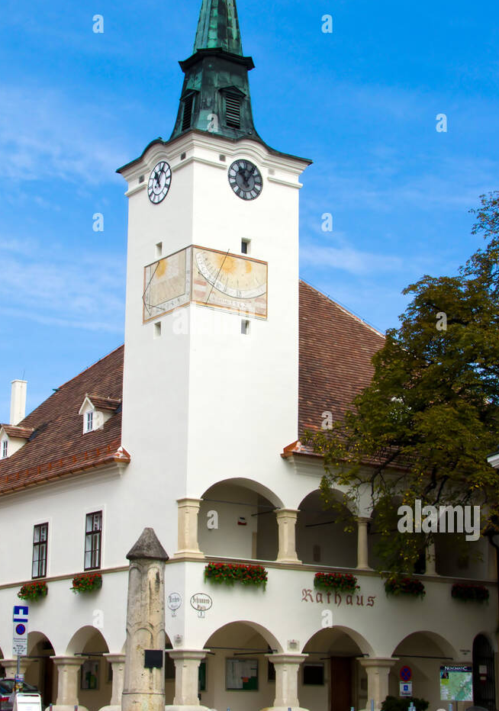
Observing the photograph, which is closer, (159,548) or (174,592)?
(159,548)

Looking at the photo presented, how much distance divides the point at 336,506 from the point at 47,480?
9.69 metres

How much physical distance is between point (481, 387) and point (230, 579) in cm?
861

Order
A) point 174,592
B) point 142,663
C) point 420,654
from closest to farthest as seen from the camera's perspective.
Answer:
point 142,663 → point 174,592 → point 420,654

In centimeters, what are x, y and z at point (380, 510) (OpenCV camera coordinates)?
(378, 449, 3552)

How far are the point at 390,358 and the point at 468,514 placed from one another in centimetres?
485

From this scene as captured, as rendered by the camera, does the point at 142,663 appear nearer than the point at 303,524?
Yes

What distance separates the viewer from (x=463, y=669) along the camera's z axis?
26.8 metres

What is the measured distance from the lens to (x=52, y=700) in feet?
142

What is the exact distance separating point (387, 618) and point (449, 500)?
5.19 meters

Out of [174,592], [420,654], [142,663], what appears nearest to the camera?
[142,663]

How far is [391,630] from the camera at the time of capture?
122 ft

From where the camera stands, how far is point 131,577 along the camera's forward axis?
26.5 m

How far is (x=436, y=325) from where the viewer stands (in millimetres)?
33602

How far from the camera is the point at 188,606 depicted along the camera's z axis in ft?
108

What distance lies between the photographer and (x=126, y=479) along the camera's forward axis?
37.0 metres

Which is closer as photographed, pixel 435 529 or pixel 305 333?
pixel 435 529

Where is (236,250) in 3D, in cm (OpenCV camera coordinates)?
(-38, -317, 3692)

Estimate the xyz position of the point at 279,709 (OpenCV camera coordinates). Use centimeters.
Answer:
(83, 983, 3396)

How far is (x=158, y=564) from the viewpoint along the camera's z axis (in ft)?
86.9

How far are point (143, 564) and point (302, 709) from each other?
10495 mm

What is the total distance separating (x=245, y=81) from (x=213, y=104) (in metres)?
2.11

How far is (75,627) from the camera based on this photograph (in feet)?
124
